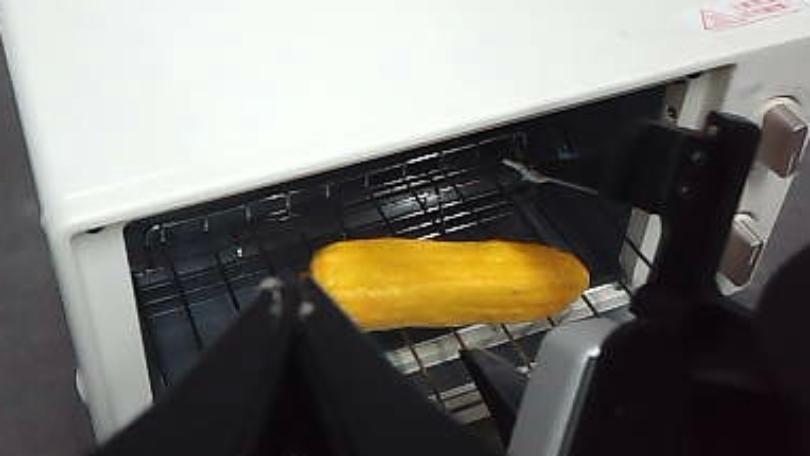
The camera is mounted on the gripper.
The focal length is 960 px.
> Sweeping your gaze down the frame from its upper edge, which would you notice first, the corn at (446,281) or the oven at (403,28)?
The oven.
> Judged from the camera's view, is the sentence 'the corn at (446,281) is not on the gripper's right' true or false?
False.
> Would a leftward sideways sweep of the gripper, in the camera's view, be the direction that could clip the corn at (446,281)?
No.
